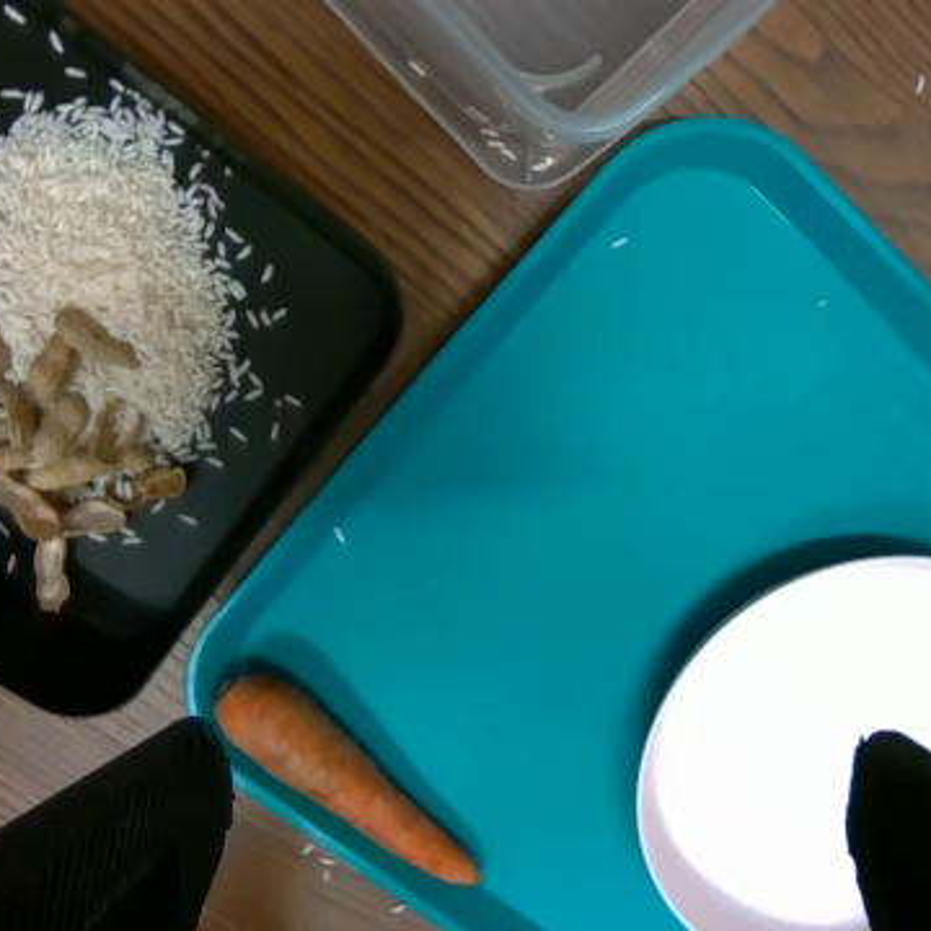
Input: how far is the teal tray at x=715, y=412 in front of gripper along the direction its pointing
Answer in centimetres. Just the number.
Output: 21.6
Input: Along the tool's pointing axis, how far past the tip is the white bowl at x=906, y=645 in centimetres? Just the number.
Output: 19.6
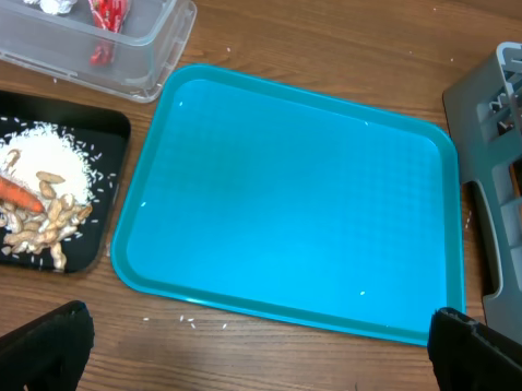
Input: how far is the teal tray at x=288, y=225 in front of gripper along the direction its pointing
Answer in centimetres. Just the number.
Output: 29.8
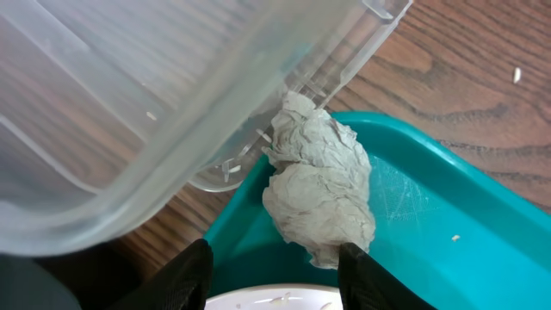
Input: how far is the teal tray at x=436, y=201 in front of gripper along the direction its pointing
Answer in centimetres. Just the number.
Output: 3.5
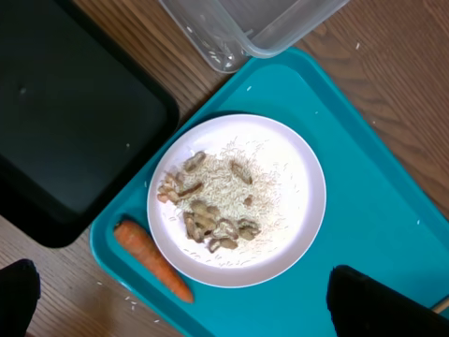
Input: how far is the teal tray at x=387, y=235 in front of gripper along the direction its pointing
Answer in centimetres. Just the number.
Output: 21.5
